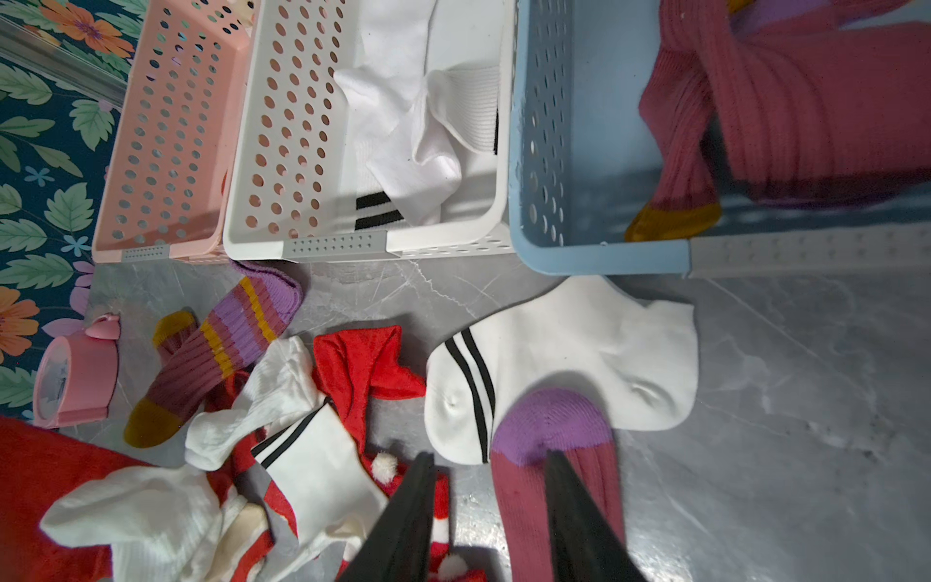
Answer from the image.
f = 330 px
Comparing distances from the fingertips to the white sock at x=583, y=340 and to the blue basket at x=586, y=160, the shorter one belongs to the white sock.
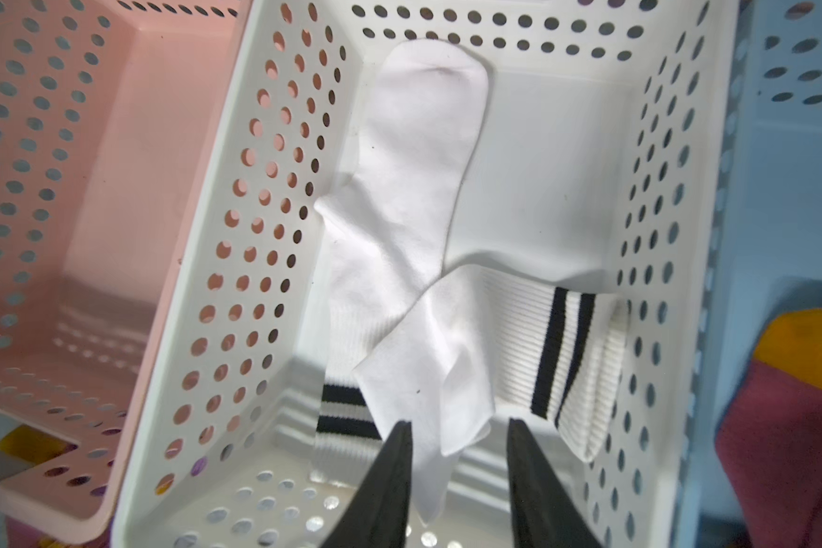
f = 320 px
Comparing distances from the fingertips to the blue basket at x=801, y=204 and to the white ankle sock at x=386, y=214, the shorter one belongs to the white ankle sock.
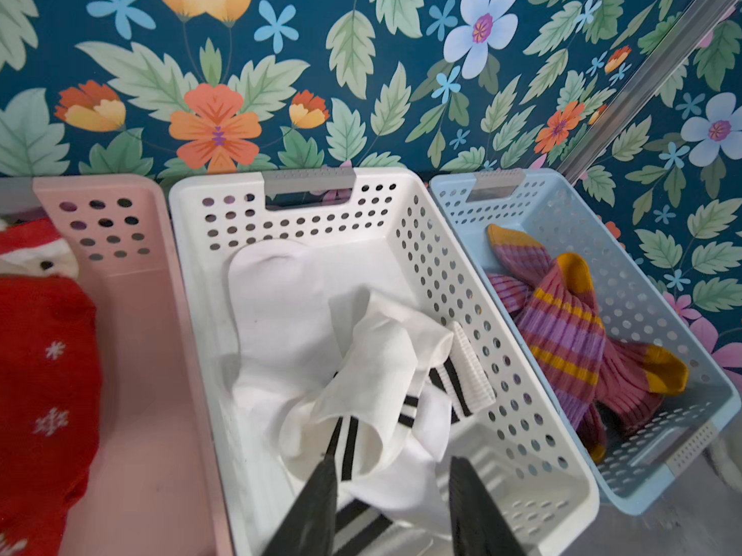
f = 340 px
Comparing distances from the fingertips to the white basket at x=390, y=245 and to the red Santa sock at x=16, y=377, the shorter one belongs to the red Santa sock.
